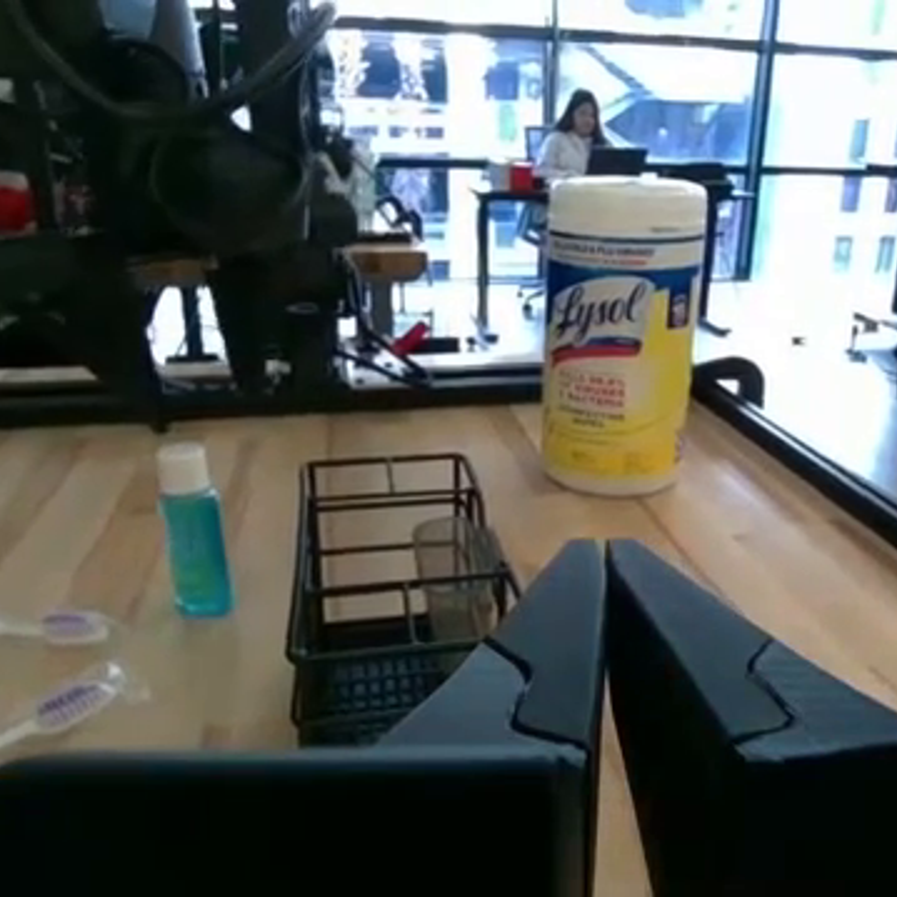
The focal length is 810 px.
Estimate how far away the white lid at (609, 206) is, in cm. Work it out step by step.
True size ≈ 10.1 cm
Edges: (548, 206), (705, 206)
Apparent size = 705 - 548 = 157 px
Depth = focal length × true size / apparent size = 810 × 10.1 / 157 = 52.1 cm
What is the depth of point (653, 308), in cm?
52.0
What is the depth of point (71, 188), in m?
0.31
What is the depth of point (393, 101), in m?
3.91
